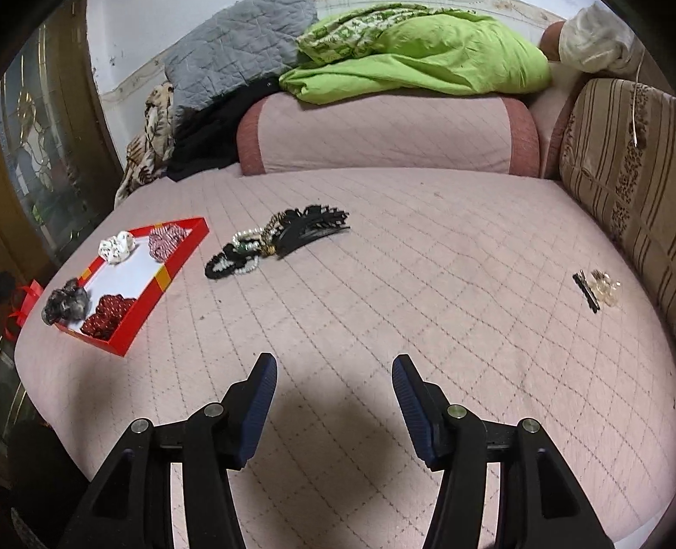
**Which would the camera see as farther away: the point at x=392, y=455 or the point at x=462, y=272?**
The point at x=462, y=272

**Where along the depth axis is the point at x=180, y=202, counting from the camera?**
Approx. 56.6 cm

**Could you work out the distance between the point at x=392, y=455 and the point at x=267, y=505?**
Approx. 9.5 cm

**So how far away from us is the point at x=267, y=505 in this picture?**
Approx. 12.4 cm

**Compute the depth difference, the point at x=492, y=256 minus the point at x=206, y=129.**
Approx. -36.4 cm

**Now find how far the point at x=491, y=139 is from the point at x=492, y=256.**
Approx. 38.5 cm

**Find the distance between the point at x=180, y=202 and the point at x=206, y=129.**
Approx. 27.8 cm

